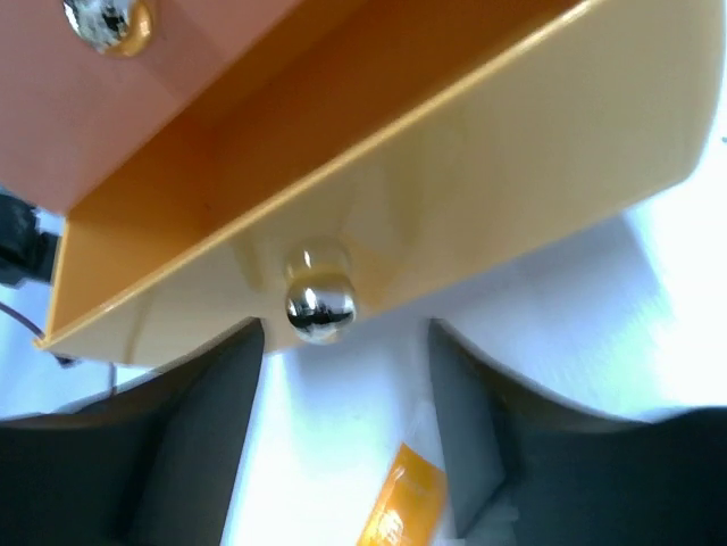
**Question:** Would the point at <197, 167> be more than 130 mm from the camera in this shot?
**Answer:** Yes

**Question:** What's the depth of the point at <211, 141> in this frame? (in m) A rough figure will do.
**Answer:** Maybe 0.29 m.

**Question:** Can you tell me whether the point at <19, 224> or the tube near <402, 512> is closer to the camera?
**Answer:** The tube near <402, 512> is the nearer one.

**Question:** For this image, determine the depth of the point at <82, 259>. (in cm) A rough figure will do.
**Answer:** That's 19 cm.

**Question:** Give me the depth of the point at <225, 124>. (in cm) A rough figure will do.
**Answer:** About 29 cm from the camera.

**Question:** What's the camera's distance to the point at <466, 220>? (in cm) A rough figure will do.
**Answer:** Maybe 13 cm.

